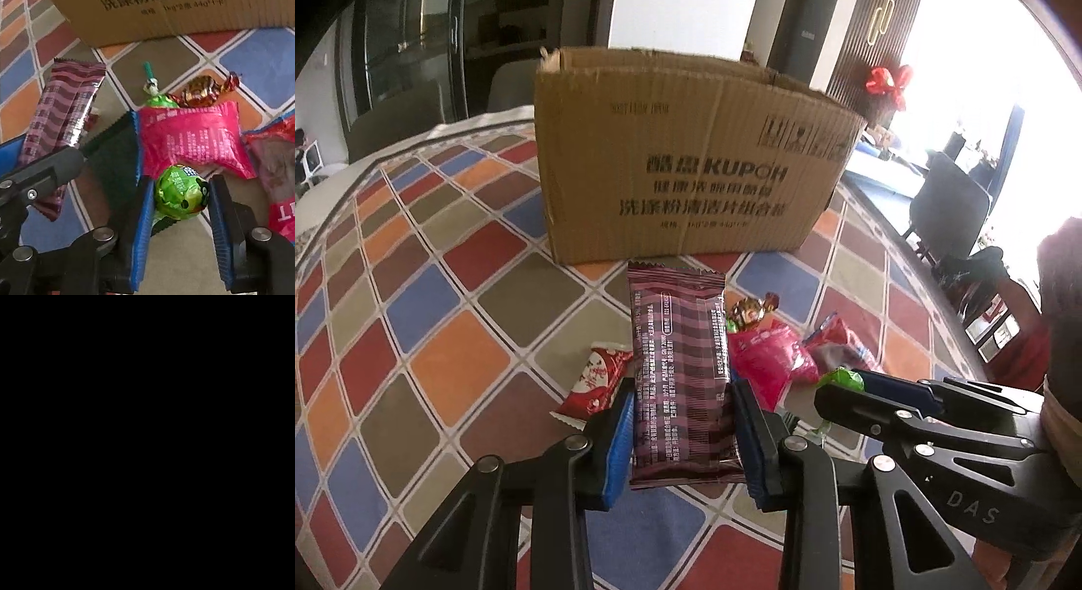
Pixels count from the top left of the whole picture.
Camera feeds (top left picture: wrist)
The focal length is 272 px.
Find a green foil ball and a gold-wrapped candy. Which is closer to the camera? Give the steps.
Green foil ball: at (179, 192), depth ≈ 10.8 cm
Gold-wrapped candy: at (206, 89), depth ≈ 18.4 cm
Comparison: 10.8 < 18.4
Closer to the camera: green foil ball
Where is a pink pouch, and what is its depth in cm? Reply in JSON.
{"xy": [193, 141], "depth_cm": 15.2}
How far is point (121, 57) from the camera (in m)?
0.257
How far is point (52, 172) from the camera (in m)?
0.120
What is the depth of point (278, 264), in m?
0.063
